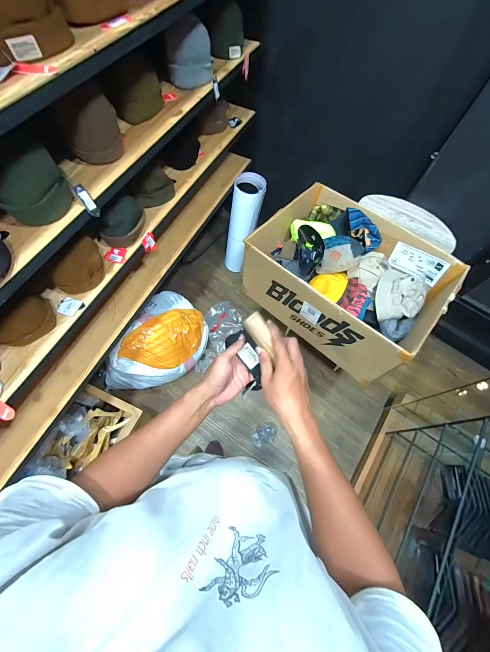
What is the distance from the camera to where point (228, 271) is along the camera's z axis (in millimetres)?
1887

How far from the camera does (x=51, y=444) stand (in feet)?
4.117

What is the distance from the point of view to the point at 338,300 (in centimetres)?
100.3

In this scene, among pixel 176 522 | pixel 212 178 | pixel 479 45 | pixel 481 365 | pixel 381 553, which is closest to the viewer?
pixel 176 522

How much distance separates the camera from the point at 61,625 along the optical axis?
0.620 feet

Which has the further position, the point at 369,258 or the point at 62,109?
the point at 369,258

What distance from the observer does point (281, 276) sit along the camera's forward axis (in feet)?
3.328

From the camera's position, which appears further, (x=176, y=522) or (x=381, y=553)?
(x=381, y=553)

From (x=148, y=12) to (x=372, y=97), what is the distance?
3.115 feet

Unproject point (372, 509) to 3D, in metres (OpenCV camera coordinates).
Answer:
(0.579, 0.833, 1.243)

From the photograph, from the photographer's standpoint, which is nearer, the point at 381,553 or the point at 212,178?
the point at 381,553

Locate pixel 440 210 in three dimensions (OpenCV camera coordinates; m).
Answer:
(0.748, -0.442, 1.045)

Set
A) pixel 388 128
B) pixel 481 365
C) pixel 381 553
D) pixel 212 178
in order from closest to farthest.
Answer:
pixel 381 553 < pixel 388 128 < pixel 212 178 < pixel 481 365

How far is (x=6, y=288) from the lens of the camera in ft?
1.840

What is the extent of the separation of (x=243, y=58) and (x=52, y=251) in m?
0.966

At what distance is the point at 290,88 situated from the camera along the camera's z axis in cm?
124.4

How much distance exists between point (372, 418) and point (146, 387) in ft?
4.157

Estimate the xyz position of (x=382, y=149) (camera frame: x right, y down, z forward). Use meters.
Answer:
(0.603, -0.777, 1.203)

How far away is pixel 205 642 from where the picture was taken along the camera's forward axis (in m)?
0.199

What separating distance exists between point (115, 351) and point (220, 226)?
4.076 ft

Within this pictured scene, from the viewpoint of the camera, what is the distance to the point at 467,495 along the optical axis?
2.721ft

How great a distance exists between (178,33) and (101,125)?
1.399 feet

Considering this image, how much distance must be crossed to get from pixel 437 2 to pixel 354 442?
1738 millimetres
